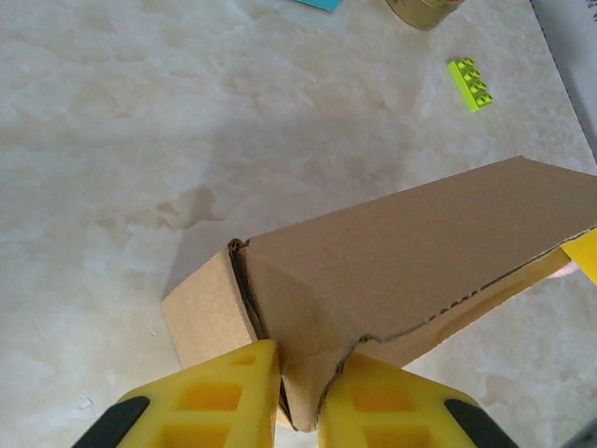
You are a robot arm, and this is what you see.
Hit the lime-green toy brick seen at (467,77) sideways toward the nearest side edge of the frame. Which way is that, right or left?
right
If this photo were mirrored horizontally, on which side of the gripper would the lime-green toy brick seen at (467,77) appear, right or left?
left
